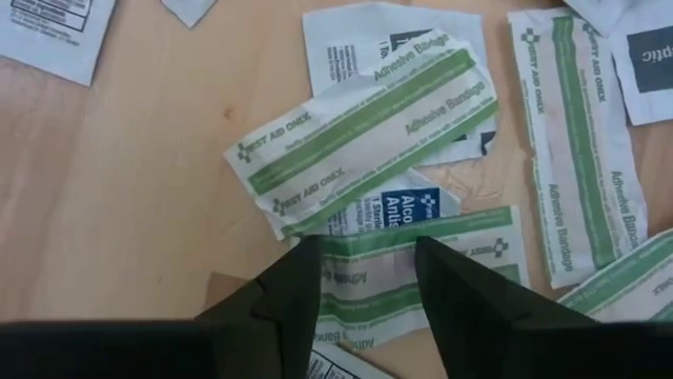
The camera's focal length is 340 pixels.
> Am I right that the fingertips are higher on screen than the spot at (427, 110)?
No.
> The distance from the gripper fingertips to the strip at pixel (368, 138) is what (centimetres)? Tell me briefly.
Around 3.6 centimeters to the strip at pixel (368, 138).
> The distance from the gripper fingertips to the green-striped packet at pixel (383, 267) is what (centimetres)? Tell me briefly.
Around 0.7 centimeters to the green-striped packet at pixel (383, 267).
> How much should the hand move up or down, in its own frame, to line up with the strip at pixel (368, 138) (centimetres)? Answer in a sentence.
The up/down offset of the strip at pixel (368, 138) from the tool axis, in the gripper frame, is 3.3 centimeters up.
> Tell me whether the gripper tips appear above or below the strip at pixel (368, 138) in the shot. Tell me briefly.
In the shot, the gripper tips are below the strip at pixel (368, 138).
